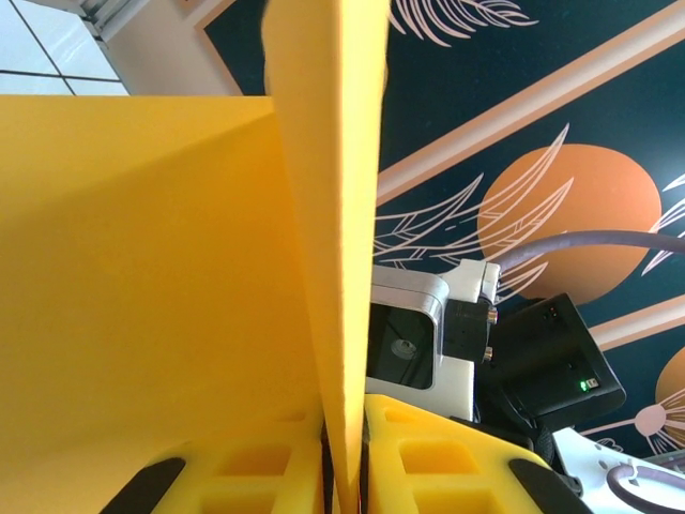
Prompt: Tell which is farther away: pixel (445,93) or pixel (384,438).
a: pixel (445,93) b: pixel (384,438)
Response: a

Prompt: Pixel (561,307) nearer to the lens than pixel (642,97)?
a: No b: Yes
Response: b

Prompt: Tell me how far into the scene pixel (286,440) sits, measured from the camera.
a: 118 mm b: 203 mm c: 69 mm d: 348 mm
Response: c

Prompt: I want to know how far pixel (384,438) is from pixel (642,97).
a: 619 mm b: 421 mm c: 912 mm
Response: a

